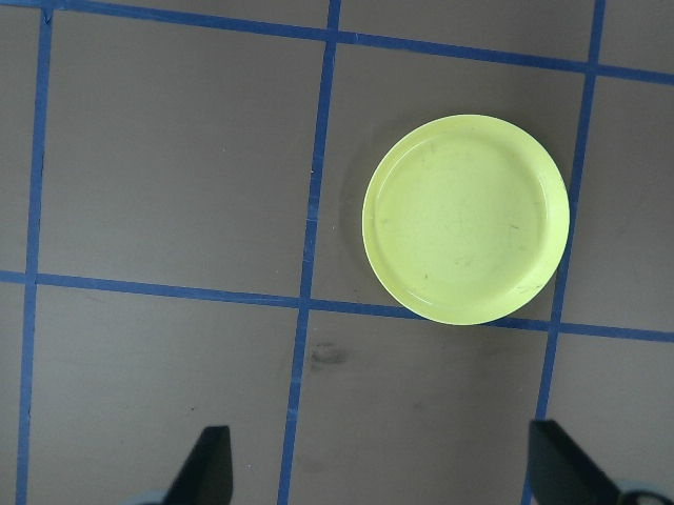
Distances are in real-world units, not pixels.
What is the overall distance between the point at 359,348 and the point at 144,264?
0.211 meters

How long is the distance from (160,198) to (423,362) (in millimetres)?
286

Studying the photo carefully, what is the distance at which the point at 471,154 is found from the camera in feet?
1.438

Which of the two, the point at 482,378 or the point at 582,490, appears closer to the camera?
the point at 582,490

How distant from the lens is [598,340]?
1.537ft

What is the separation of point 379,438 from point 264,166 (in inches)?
10.97

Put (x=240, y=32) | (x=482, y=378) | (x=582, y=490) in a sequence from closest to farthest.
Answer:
(x=582, y=490) → (x=240, y=32) → (x=482, y=378)

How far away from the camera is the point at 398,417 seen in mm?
467

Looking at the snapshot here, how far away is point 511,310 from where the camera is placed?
0.445 metres

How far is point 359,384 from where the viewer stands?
46.2 cm

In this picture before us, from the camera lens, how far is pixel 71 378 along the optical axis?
448 millimetres

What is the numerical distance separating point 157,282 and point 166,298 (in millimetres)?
17

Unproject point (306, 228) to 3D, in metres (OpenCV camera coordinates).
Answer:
(-0.031, -0.021, 0.443)

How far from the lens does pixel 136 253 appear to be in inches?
17.25

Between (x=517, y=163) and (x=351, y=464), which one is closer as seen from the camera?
(x=517, y=163)

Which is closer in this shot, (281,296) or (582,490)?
(582,490)

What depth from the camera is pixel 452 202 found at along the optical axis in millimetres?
443

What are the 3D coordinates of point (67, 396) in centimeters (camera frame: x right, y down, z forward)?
(-25.3, 13.3, 44.9)

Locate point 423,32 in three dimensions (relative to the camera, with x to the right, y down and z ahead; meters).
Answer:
(0.073, -0.195, 0.430)

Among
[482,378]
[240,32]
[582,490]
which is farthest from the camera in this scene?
[482,378]

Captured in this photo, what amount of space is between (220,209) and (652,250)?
40.7 centimetres

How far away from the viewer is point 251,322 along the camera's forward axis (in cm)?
45.0

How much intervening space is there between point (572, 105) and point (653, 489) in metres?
0.392
